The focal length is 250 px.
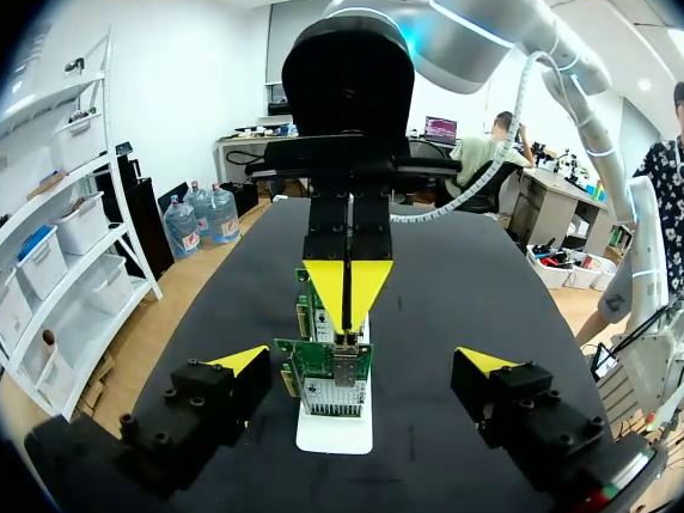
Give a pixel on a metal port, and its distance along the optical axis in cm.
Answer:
[346,366], 14.9 cm

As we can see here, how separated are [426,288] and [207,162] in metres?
2.723

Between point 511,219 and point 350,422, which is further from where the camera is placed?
point 511,219

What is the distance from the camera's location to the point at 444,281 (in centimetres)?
43.4

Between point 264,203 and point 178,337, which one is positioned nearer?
point 178,337

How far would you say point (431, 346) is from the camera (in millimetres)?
320

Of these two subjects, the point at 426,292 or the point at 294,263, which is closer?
the point at 426,292

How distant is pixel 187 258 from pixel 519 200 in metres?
2.792

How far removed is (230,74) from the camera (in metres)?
2.148

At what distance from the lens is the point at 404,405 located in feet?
0.816

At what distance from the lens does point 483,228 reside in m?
0.616

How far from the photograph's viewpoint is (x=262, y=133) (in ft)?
7.835

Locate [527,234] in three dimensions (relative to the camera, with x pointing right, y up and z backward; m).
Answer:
(1.477, 0.178, -1.606)

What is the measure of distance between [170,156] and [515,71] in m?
3.855

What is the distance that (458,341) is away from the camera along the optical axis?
0.324 m

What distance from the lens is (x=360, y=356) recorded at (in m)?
0.158

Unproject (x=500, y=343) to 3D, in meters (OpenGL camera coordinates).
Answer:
(0.239, -0.134, -0.311)

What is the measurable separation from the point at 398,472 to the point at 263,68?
12.031ft
